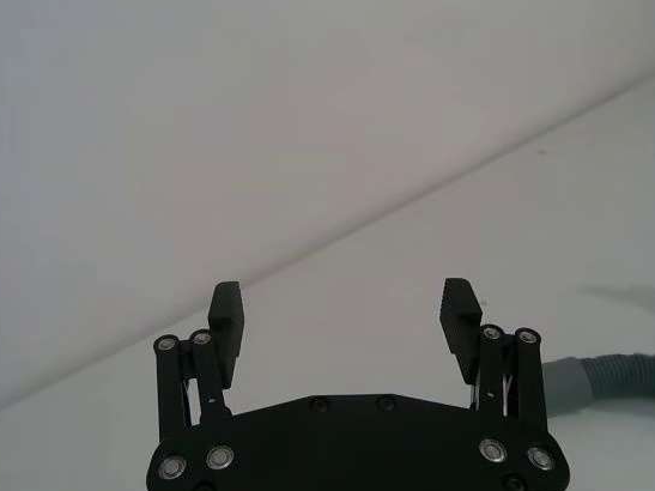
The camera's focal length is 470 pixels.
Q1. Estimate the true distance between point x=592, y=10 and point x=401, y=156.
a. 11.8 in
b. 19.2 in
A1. a.

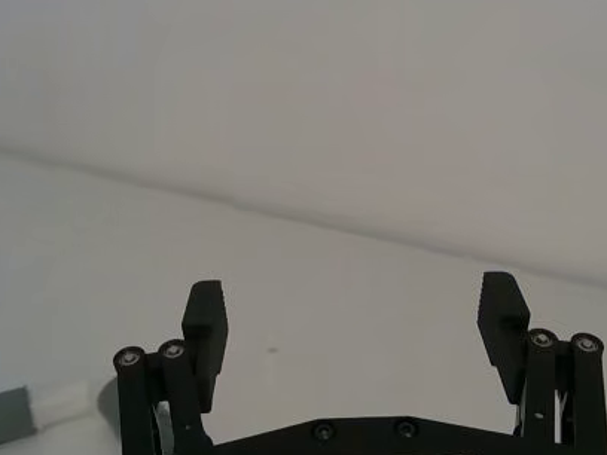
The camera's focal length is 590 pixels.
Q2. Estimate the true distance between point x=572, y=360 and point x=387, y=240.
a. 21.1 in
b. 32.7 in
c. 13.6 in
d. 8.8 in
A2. c.

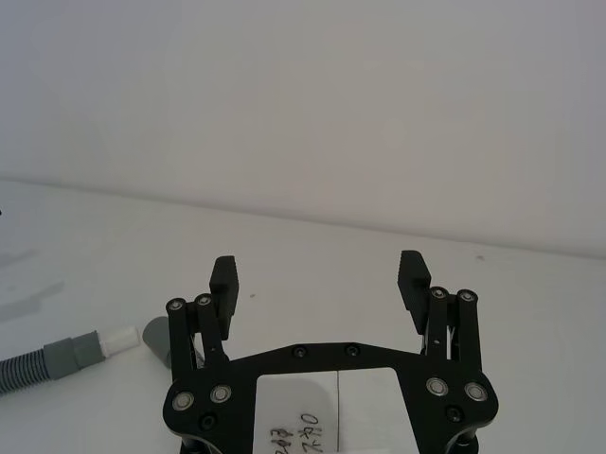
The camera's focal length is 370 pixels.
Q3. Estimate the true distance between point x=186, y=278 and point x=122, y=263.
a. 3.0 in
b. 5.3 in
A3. a.

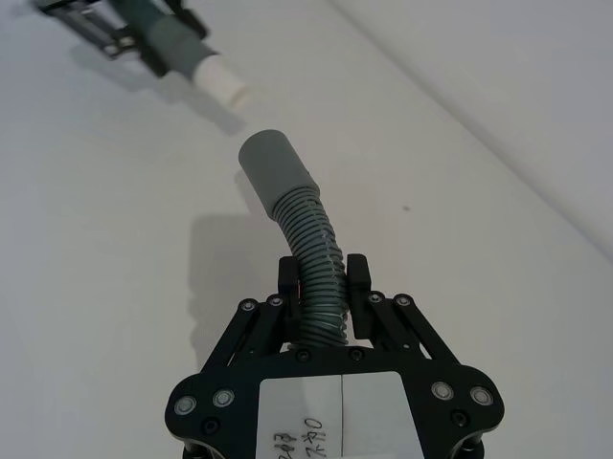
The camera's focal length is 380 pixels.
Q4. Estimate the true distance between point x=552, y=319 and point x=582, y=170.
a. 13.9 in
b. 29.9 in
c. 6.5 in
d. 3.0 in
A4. c.

